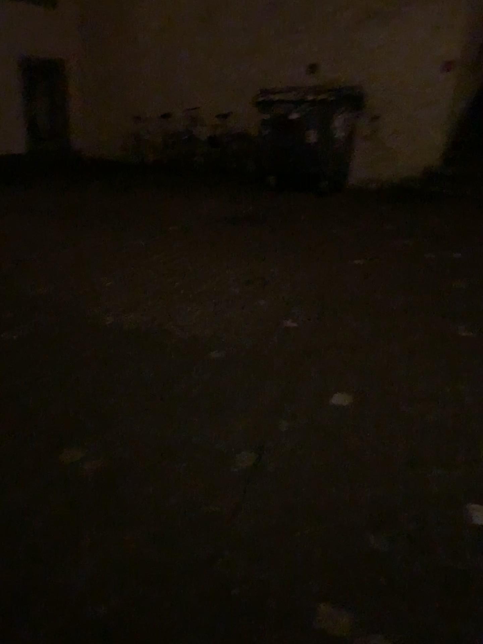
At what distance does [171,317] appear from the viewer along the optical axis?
11.6 ft

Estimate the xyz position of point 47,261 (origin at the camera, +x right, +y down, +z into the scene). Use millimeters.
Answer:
(-1650, -457, 4574)

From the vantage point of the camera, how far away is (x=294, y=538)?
1.74 meters

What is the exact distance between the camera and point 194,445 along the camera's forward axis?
218 centimetres

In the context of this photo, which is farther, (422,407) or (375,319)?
(375,319)

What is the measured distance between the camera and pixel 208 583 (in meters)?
1.57

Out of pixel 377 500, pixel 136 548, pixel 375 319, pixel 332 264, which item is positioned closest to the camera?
pixel 136 548

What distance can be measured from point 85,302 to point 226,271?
1.27m

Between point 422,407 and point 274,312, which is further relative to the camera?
point 274,312

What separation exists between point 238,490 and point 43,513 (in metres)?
0.68

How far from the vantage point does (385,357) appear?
308 cm

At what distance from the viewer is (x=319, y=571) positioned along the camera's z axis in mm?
1623

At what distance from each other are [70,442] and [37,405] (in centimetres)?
37

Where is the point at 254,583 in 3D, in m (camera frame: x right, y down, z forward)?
(0.04, 0.79, 1.58)

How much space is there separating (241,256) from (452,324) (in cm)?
203

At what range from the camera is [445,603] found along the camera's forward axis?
5.01 feet

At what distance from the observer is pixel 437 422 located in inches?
94.4

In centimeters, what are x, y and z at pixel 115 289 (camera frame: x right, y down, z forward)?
(-94, -19, 401)

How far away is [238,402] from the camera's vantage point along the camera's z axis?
2.51 meters

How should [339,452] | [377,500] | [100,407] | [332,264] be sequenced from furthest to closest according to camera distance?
1. [332,264]
2. [100,407]
3. [339,452]
4. [377,500]

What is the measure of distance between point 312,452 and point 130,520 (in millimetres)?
763

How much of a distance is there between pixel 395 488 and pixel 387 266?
297 centimetres
